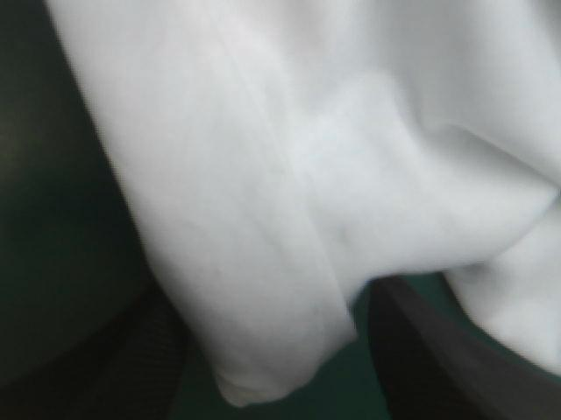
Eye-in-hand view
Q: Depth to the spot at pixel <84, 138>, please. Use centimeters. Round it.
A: About 10 cm
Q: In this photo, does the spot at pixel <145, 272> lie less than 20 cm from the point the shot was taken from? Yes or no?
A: Yes
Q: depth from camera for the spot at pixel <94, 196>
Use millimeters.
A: About 110 mm
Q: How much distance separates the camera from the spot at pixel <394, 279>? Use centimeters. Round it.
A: About 11 cm
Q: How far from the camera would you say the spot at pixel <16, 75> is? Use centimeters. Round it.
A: About 10 cm
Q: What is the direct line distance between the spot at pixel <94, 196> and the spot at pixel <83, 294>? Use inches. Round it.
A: About 1 in
